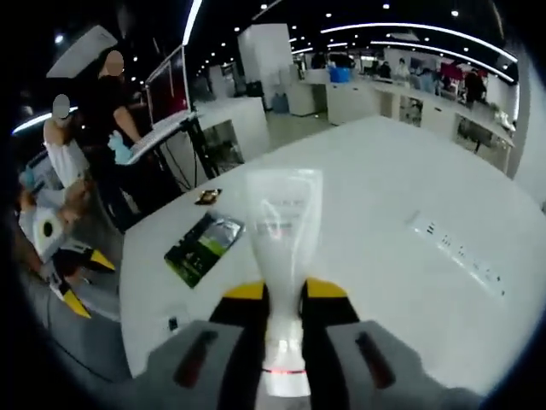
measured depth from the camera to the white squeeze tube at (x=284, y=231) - 11.4 cm
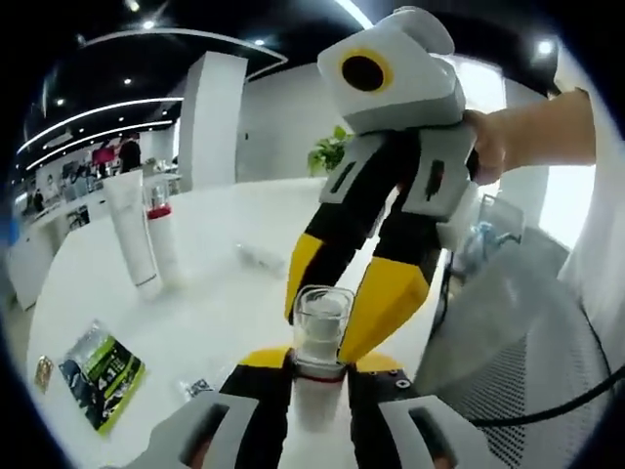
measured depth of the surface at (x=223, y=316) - 23.6 cm
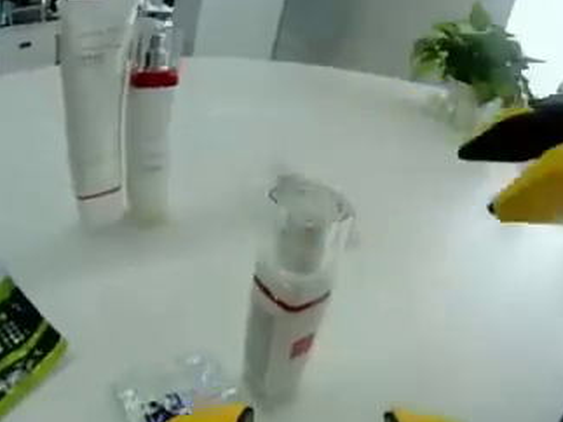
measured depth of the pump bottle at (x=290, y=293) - 14.2 cm
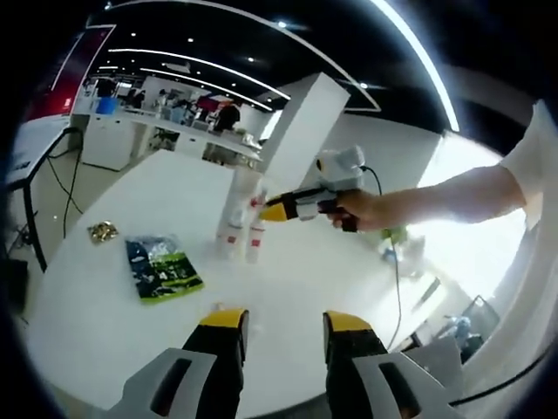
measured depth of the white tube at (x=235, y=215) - 34.2 cm
